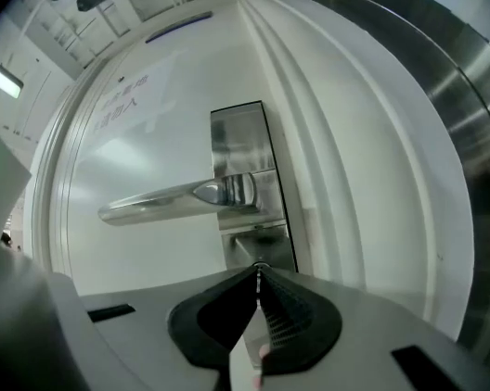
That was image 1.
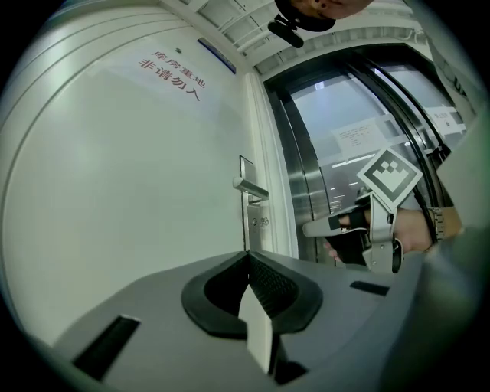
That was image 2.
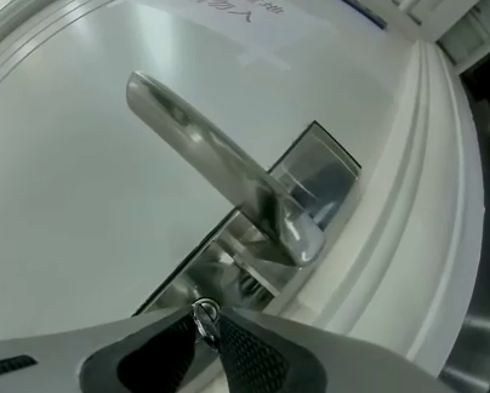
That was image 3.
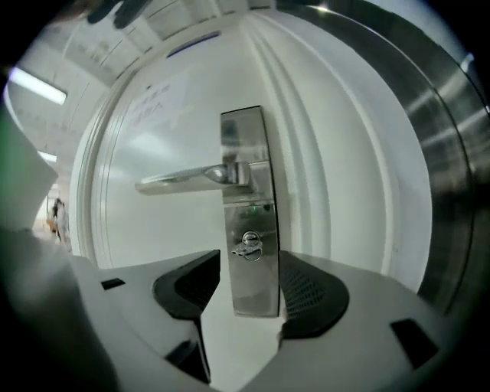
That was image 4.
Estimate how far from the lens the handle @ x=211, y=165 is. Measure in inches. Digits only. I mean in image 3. 3.3
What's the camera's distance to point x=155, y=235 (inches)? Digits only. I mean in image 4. 7.0
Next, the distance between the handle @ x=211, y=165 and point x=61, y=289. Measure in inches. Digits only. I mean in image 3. 6.5
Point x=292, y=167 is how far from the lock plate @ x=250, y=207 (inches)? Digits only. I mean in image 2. 18.7
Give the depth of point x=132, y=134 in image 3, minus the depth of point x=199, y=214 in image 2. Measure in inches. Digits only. -2.2
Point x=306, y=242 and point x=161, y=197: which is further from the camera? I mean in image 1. point x=306, y=242
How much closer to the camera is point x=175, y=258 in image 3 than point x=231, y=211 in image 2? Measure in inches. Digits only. 5.6
